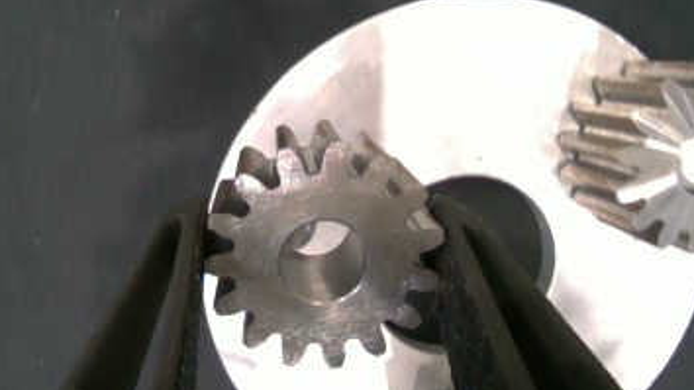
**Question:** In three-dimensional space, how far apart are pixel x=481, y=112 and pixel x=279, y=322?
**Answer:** 3.2 inches

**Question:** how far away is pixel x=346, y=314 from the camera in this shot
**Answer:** 4.5 inches

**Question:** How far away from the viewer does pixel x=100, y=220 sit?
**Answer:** 6.3 inches

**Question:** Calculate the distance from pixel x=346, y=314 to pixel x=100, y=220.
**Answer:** 3.1 inches

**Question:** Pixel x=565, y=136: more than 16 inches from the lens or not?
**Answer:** no

